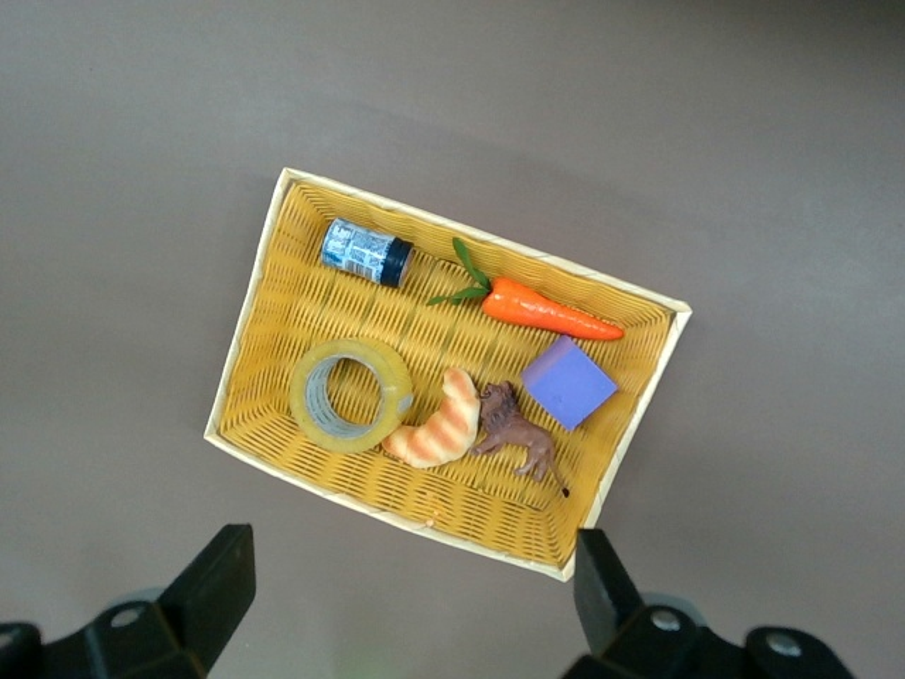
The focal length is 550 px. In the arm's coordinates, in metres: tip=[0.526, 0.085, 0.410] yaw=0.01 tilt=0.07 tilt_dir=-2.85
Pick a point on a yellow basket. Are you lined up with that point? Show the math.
Yellow basket: pixel (242, 355)
Going straight down, the gripper lands at: (467, 346)
Error right in the image ≈ -0.218 m
Error up in the image ≈ -0.002 m
Image right, in the arm's axes = (cos(yaw), sin(yaw)) = (cos(0.01), sin(0.01)) = (1.000, 0.010)
Image up, in the arm's axes = (-sin(yaw), cos(yaw)) = (-0.010, 1.000)
Move = error right × image right + error up × image up = -0.218 × (1.000, 0.010) + (-0.002) × (-0.010, 1.000) = (-0.218, -0.004) m
Goal = tip + move = (0.526, 0.085) + (-0.218, -0.004) = (0.308, 0.081) m
Distance to move = √((-0.218)² + (-0.004)²) = 0.218 m
Lined up (within 0.02 m)? 0.218 ≥ 0.02, so no
